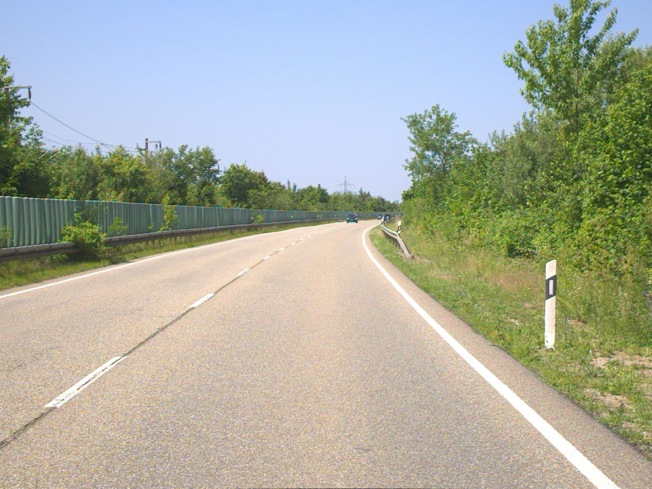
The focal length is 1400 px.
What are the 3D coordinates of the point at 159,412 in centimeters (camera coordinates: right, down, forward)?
(-127, 127, 1065)

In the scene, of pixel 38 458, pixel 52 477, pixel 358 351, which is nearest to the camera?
pixel 52 477

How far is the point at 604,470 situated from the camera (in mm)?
8542

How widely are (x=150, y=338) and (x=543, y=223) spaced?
23.0 meters

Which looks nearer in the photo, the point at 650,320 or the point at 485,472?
the point at 485,472

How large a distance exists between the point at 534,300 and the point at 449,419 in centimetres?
1715

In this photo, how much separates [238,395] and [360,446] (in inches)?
99.4

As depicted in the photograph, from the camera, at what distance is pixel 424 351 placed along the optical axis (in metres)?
16.1

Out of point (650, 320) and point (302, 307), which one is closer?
point (650, 320)

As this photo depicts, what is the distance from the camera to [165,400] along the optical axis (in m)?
11.4

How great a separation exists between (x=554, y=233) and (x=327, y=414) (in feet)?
87.0

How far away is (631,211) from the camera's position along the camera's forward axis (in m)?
24.9

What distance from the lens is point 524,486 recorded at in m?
8.07

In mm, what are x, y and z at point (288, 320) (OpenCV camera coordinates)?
(-543, 1085, 20021)

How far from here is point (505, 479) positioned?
821 centimetres

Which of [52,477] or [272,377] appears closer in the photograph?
[52,477]

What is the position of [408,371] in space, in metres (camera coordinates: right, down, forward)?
(0.82, 1.25, 13.93)

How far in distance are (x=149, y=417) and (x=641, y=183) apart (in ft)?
54.9

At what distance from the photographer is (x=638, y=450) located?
933 centimetres

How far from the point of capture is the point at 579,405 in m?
11.6

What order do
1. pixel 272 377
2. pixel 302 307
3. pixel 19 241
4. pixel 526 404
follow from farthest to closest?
pixel 19 241 → pixel 302 307 → pixel 272 377 → pixel 526 404

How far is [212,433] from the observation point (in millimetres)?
9729

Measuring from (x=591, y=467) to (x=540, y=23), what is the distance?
2367 cm
